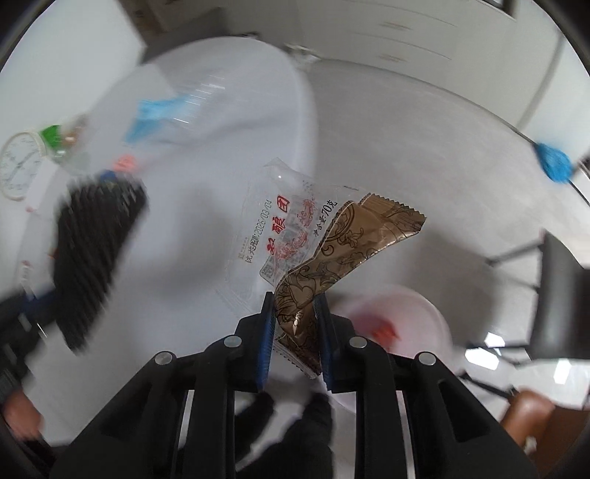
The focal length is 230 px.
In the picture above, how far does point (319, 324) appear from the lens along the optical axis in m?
0.096

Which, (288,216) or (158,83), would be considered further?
(158,83)

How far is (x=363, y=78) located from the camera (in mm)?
1334

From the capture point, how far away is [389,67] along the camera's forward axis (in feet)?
4.161

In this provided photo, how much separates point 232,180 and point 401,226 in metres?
0.196

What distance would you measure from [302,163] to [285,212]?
12.7 cm

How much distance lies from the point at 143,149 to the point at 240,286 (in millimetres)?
321

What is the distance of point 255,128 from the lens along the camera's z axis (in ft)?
0.863

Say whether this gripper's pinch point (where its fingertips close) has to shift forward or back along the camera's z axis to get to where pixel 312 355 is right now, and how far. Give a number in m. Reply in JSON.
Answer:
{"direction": "back", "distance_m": 0.028}

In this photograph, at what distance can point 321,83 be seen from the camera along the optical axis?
1.366 meters

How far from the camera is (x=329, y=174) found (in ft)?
3.588

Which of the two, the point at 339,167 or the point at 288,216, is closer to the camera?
the point at 288,216

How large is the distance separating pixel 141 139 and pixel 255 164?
0.266 meters

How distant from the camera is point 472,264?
83.0 centimetres

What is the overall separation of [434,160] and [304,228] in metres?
1.283

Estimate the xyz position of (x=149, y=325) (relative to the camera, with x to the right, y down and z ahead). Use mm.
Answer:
(-159, 89, 202)

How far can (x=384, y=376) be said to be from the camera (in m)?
0.057

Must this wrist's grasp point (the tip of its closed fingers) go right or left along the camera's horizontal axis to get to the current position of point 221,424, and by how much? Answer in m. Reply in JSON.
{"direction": "left", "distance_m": 0.020}

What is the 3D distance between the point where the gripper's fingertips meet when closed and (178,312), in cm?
14.3

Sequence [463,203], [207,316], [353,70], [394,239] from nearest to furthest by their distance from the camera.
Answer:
[394,239] < [207,316] < [463,203] < [353,70]

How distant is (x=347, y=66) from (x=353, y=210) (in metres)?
1.985

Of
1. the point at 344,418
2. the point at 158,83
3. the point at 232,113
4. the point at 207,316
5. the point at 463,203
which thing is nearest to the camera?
the point at 207,316

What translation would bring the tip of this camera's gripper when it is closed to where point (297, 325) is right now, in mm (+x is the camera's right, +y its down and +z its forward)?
(0, 3, -25)

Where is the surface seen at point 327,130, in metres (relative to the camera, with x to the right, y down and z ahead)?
(0.193, -0.659, 1.197)

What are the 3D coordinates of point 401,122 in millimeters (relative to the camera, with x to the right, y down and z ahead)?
(657, -747, 1147)

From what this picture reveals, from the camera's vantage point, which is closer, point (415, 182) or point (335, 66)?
point (415, 182)

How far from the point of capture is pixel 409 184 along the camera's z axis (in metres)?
1.009
